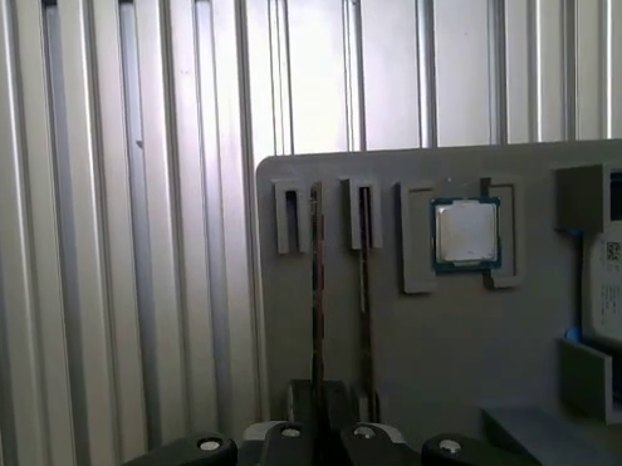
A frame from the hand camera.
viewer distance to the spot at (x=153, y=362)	26.4 centimeters.
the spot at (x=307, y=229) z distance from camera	25.8 centimeters.
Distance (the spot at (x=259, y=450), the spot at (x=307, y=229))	15.7 centimeters.
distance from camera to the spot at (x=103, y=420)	26.3 centimeters.
